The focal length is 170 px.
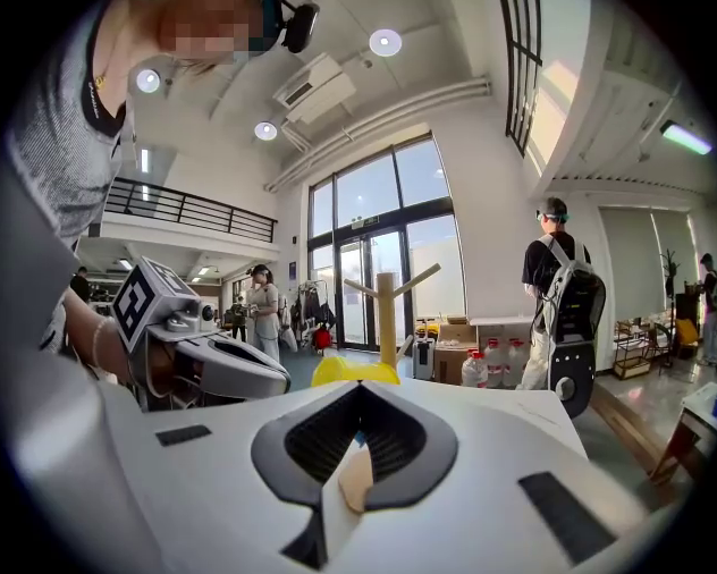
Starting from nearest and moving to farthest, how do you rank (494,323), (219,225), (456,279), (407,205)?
1. (494,323)
2. (456,279)
3. (407,205)
4. (219,225)

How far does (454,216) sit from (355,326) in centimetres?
282.7

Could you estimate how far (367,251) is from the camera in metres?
3.474

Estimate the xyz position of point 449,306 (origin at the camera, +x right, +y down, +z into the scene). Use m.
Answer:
(1.487, 0.320, 2.585)

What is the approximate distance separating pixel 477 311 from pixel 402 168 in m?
3.079

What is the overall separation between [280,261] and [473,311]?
4.713m

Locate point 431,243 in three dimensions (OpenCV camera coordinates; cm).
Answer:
(127.3, -76.6, 281.1)

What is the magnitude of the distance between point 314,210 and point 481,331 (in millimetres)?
4648

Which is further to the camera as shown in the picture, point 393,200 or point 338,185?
point 338,185

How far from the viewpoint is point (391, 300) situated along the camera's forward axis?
0.685 ft

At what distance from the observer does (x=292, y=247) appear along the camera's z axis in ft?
14.379

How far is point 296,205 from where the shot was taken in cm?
438.3

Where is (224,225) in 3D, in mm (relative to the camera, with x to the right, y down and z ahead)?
(-3438, -1594, 3626)

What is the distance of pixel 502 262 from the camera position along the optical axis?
77.81 inches

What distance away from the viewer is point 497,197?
198.4 cm

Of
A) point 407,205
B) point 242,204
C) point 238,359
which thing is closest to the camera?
point 238,359

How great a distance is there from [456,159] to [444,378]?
3370 millimetres

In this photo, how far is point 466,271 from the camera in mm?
2265

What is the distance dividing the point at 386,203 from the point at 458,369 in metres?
3.139

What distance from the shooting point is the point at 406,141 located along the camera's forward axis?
3029 mm

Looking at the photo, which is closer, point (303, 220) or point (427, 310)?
point (427, 310)

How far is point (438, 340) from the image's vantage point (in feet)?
6.693

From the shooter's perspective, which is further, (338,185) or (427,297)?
(338,185)
